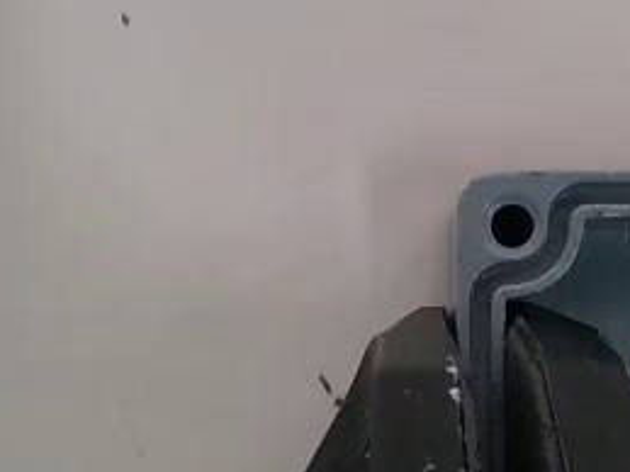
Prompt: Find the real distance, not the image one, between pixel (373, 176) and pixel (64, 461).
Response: 4.5 cm

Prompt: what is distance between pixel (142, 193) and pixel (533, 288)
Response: 4.3 cm

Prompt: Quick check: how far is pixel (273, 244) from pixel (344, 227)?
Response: 0.8 cm

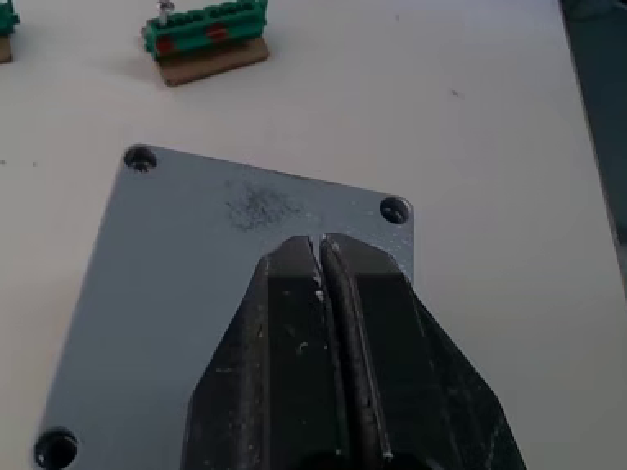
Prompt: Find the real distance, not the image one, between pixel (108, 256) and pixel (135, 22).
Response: 14.0 cm

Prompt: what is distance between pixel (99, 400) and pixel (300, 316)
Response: 6.6 cm

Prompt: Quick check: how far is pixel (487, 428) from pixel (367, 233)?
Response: 8.8 cm

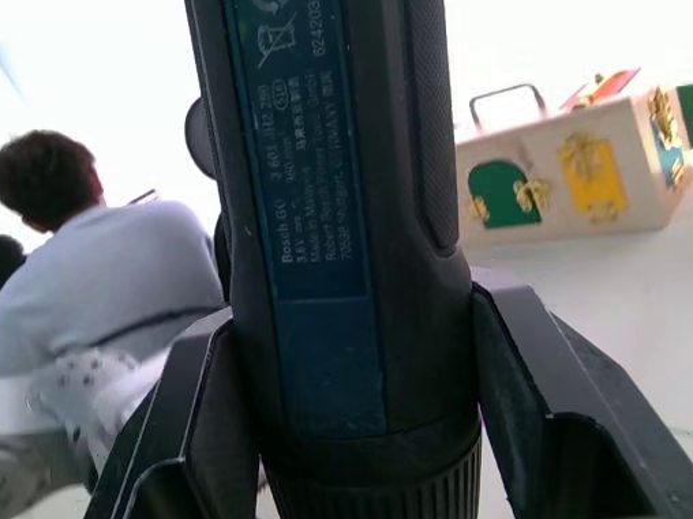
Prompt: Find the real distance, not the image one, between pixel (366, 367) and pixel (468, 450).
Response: 2.5 cm

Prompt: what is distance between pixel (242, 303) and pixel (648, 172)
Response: 51.2 cm

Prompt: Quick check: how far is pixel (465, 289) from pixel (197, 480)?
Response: 4.5 cm

